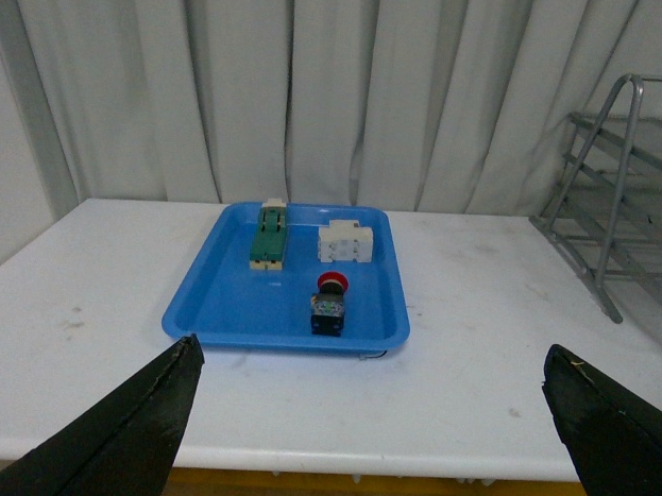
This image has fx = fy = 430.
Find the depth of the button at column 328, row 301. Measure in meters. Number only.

0.475

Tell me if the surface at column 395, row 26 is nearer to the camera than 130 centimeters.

Yep

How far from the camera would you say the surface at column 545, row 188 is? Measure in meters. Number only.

0.716

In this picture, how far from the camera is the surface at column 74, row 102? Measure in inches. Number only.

26.1

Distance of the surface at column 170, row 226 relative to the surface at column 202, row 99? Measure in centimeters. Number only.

20.8

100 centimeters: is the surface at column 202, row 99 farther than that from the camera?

Nope

